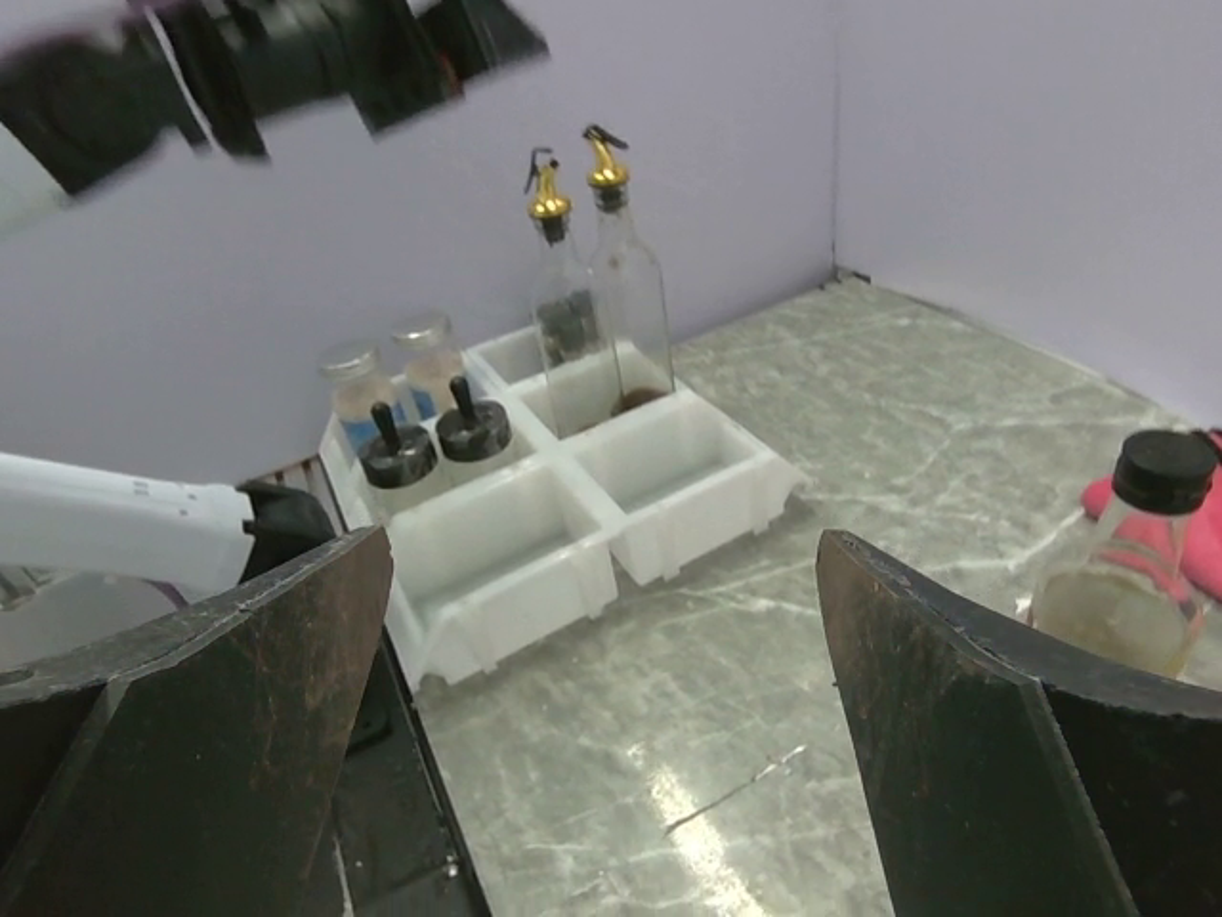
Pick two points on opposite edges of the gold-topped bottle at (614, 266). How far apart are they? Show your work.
Physical span ~ 6.0 cm
Opposite edges: (590, 270), (658, 260)
Span in the image = sqrt((658 - 590)**2 + (270 - 260)**2) = 69 px
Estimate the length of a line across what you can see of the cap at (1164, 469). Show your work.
Physical span ~ 3.3 cm
Opposite edges: (1156, 513), (1172, 433)
Span in the image = sqrt((1172 - 1156)**2 + (513 - 433)**2) = 82 px
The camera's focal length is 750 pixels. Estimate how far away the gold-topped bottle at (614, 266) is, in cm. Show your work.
Distance = focal length * physical span / span in the image = 750 * 6.0 / 69 = 65.2 cm
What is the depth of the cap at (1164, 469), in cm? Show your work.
Distance = focal length * physical span / span in the image = 750 * 3.3 / 82 = 30.2 cm
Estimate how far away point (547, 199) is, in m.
0.587
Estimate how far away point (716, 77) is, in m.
0.836
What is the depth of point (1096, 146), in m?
0.678
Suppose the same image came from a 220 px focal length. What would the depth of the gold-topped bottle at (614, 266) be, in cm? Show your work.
Distance = focal length * physical span / span in the image = 220 * 6.0 / 69 = 19.1 cm
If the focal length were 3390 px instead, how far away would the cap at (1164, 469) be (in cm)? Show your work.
Distance = focal length * physical span / span in the image = 3390 * 3.3 / 82 = 136.4 cm
